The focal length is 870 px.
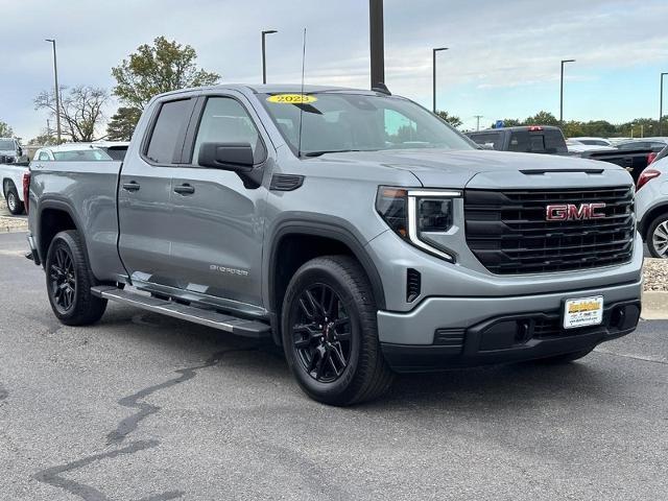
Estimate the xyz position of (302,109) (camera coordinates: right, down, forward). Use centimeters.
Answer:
(-22, -96, 589)

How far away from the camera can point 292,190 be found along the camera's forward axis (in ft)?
17.2

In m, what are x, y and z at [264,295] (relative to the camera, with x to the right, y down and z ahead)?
(-0.44, 0.29, 5.53)

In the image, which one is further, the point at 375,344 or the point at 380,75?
the point at 380,75

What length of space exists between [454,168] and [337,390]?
1431 mm

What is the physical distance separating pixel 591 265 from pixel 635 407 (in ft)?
2.91

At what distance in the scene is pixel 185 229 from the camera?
6137 millimetres

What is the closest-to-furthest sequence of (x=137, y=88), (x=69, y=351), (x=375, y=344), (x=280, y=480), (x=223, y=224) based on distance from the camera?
(x=280, y=480) < (x=375, y=344) < (x=223, y=224) < (x=69, y=351) < (x=137, y=88)

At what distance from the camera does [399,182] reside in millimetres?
4586

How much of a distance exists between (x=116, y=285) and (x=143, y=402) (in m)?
2.36

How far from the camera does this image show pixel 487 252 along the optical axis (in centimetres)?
460

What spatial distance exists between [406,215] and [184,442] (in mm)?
1661

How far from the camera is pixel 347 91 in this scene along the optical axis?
647cm

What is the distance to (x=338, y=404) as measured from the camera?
5.05 meters

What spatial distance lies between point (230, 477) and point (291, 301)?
57.4 inches

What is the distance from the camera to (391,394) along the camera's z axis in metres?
5.40

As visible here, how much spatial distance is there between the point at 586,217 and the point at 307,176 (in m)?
1.63

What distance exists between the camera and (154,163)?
21.7 ft

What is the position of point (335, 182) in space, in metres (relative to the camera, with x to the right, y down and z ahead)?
(0.01, -0.39, 4.98)

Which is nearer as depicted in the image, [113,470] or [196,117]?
[113,470]

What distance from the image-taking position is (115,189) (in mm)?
6988

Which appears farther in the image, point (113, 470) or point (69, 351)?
point (69, 351)

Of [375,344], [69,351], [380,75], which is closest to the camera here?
[375,344]
